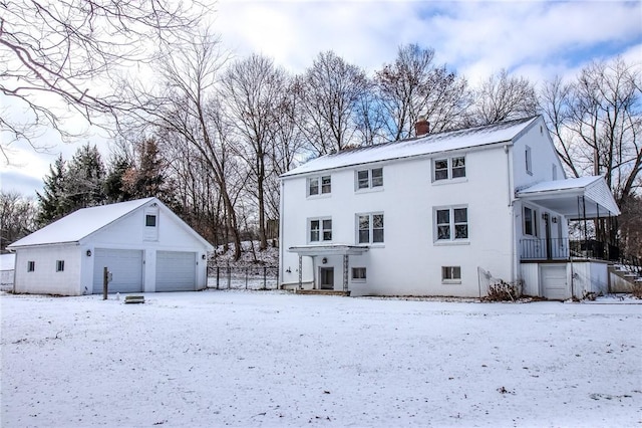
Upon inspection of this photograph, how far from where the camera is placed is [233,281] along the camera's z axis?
3002 centimetres

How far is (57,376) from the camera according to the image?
5.75 metres

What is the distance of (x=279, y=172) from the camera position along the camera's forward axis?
35312mm

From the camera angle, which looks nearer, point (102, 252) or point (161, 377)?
point (161, 377)

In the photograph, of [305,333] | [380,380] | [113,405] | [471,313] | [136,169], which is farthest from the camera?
[136,169]

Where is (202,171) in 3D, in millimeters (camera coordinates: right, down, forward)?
(-9245, -3316, 38406)

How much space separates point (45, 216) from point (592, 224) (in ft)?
142

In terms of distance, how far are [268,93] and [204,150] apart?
576 centimetres

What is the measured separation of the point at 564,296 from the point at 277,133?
22.8 metres

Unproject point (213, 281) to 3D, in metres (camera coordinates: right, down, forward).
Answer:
(-6.78, 4.26, 31.05)

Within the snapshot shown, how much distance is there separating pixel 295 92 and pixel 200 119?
24.6 ft

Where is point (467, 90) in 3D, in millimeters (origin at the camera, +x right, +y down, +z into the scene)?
(10240, -8562, 34406)

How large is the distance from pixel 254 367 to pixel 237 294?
14733 mm

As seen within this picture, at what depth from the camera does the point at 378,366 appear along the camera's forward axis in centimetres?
621

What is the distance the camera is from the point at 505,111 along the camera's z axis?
33.4 meters

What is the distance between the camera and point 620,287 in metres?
19.4

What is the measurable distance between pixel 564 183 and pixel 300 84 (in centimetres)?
2122

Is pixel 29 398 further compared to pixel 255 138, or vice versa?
pixel 255 138

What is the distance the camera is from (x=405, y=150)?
859 inches

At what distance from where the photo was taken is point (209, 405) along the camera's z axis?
4754mm

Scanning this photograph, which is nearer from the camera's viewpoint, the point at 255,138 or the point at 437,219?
the point at 437,219

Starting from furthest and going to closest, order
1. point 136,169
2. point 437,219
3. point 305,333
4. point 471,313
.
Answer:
1. point 136,169
2. point 437,219
3. point 471,313
4. point 305,333

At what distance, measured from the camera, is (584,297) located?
16.2m
